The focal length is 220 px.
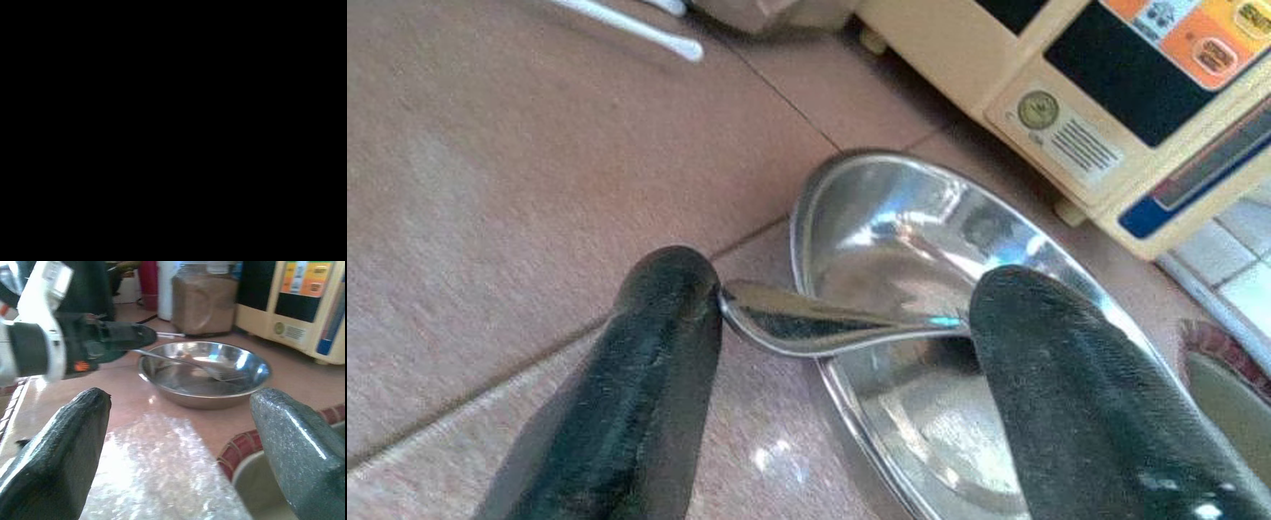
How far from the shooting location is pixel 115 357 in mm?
251

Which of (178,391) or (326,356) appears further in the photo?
(326,356)

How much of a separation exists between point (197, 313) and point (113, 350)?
0.240m

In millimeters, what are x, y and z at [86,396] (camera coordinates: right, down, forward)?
(-33, 4, 83)

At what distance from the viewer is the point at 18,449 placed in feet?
0.633

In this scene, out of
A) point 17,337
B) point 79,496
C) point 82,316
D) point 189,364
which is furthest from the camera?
point 189,364

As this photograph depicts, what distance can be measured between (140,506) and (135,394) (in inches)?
6.44

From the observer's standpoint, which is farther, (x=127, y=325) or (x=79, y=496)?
(x=127, y=325)

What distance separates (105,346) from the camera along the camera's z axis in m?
0.231

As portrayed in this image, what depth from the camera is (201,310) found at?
420 millimetres

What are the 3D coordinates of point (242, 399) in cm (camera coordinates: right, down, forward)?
(7.6, 1.3, 23.0)

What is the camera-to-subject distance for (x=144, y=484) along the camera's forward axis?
13.7 cm

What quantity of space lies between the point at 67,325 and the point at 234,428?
0.193m

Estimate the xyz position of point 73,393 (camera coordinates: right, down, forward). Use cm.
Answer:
(-12.7, 0.8, 27.8)

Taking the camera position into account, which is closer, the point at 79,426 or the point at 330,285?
the point at 79,426

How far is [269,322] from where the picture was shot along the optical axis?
373 millimetres

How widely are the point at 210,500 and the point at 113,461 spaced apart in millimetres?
71

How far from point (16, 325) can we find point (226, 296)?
0.355m

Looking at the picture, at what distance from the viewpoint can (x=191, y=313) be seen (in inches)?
16.70

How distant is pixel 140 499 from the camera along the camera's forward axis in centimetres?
12.8

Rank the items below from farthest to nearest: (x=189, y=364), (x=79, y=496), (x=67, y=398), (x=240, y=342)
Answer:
(x=240, y=342)
(x=189, y=364)
(x=67, y=398)
(x=79, y=496)

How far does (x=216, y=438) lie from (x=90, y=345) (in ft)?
0.511

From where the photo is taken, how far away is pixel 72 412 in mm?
72
